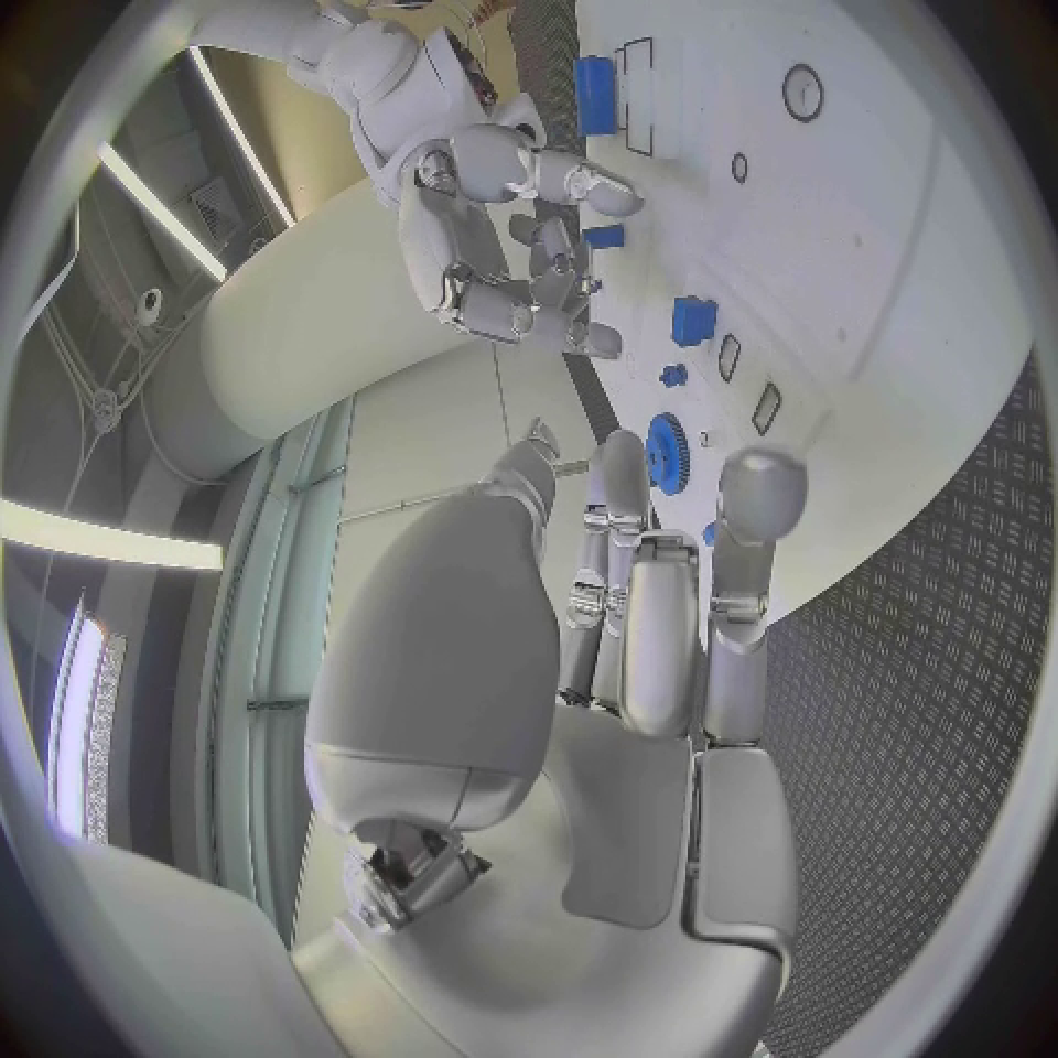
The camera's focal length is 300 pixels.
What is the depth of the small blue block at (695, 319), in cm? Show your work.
Physical size ≈ 2.2 cm
Edge pixels: (695, 298), (695, 344)
Apparent size = 344 - 298 = 46 px
Depth = focal length × physical size / apparent size = 300 × 2.2 / 46 = 14.3 cm
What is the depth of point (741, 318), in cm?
12.0
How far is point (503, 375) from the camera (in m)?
1.464
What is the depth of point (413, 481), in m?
1.283
